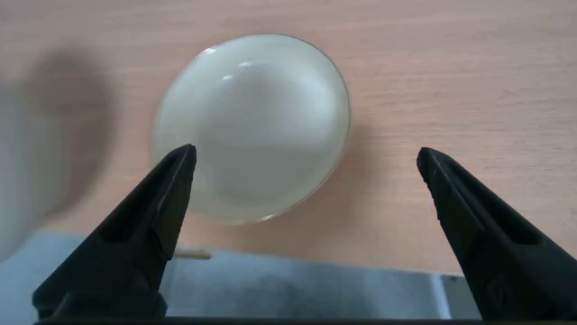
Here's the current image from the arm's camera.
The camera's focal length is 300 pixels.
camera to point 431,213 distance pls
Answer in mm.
189 millimeters.
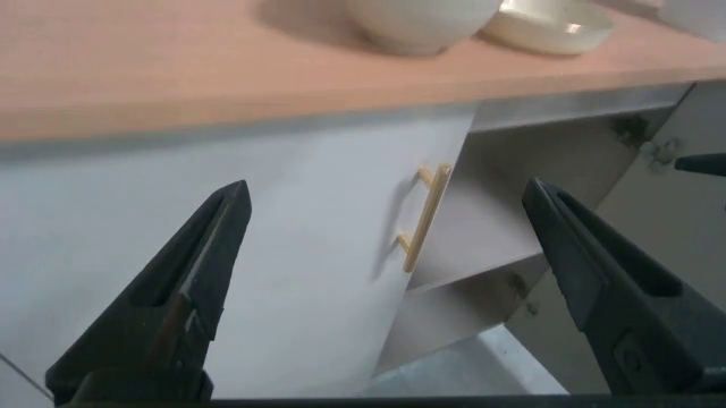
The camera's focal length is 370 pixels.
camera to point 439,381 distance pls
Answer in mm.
865 millimeters.
